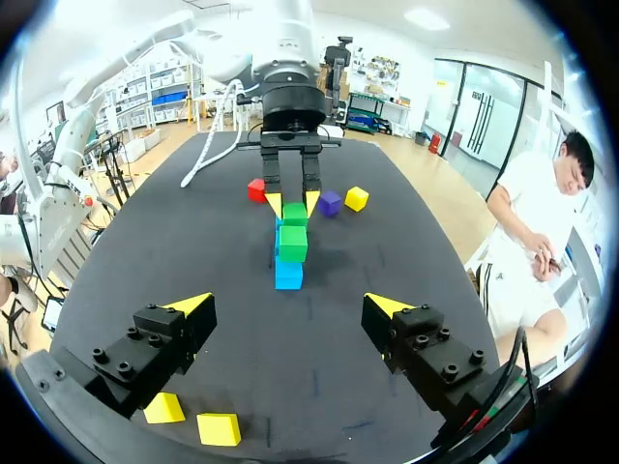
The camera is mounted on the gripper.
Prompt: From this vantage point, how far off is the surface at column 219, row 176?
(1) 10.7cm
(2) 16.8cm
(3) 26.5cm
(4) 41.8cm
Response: (4) 41.8cm

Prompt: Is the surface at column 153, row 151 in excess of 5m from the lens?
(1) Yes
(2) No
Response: (2) No

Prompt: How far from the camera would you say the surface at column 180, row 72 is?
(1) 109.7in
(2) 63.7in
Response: (1) 109.7in

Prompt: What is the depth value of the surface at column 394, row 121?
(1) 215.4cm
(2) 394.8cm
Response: (2) 394.8cm

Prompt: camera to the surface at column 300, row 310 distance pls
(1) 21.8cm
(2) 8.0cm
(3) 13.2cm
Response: (1) 21.8cm

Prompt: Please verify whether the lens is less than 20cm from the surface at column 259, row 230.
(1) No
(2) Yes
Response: (1) No

